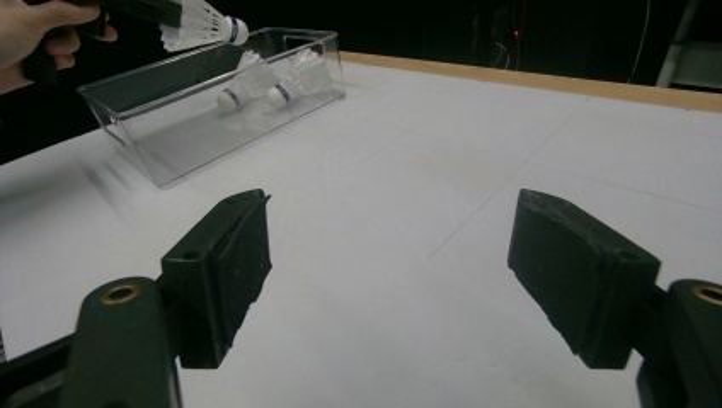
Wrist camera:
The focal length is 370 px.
<question>The spot at (482, 250) closer than the spot at (499, 160)?
(a) No
(b) Yes</question>
<answer>b</answer>
<question>which one closer to camera, the spot at (315, 107) or the spot at (259, 359)?
(a) the spot at (259, 359)
(b) the spot at (315, 107)</question>
<answer>a</answer>
<question>From this vantage point, how far off is the spot at (482, 199)?
(a) 75mm
(b) 270mm
(c) 40mm
(d) 143mm</question>
<answer>b</answer>
